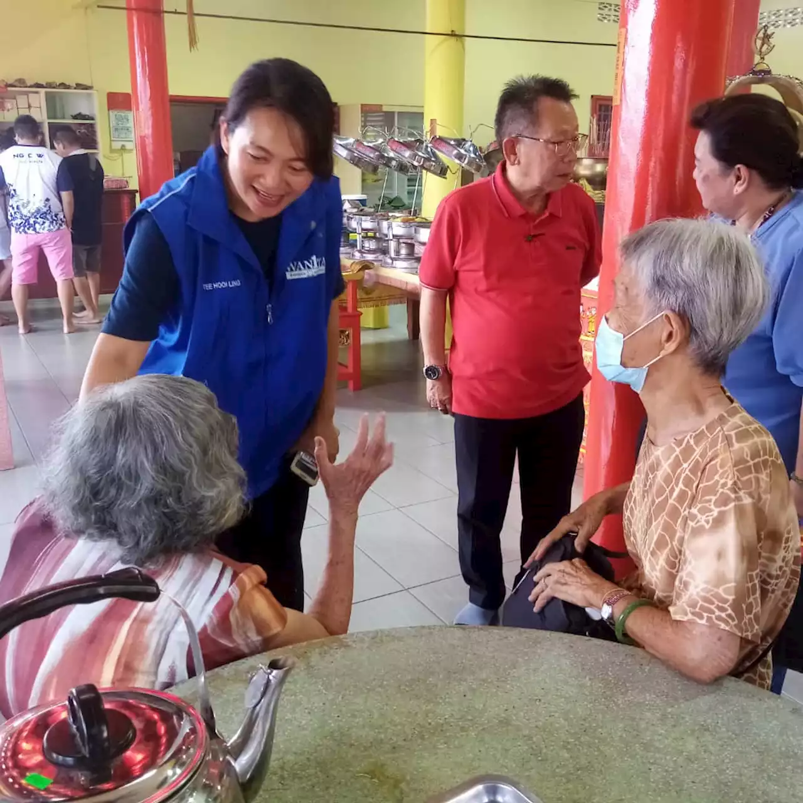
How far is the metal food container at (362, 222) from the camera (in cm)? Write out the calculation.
Opposite edges: (347, 223), (378, 224)
Real span: about 22.4 cm
Span in pixels = sqrt((378 - 347)^2 + (224 - 223)^2) = 31 px
Focal length: about 770 px
Distance = focal length * real span / span in pixels = 770 * 22.4 / 31 = 556.4 cm
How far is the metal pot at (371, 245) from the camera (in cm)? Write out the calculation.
Opposite edges: (359, 244), (383, 244)
Real span: about 16.6 cm
Span in pixels = 383 - 359 = 24 px
Distance = focal length * real span / span in pixels = 770 * 16.6 / 24 = 532.6 cm
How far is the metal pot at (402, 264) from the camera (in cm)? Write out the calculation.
Opposite edges: (383, 260), (418, 266)
Real span: about 22.9 cm
Span in pixels = sqrt((418 - 383)^2 + (266 - 260)^2) = 36 px
Distance = focal length * real span / span in pixels = 770 * 22.9 / 36 = 489.8 cm
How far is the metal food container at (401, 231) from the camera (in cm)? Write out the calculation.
Opposite edges: (387, 229), (415, 231)
Real span: about 17.7 cm
Span in pixels = sqrt((415 - 387)^2 + (231 - 229)^2) = 28 px
Distance = focal length * real span / span in pixels = 770 * 17.7 / 28 = 486.8 cm
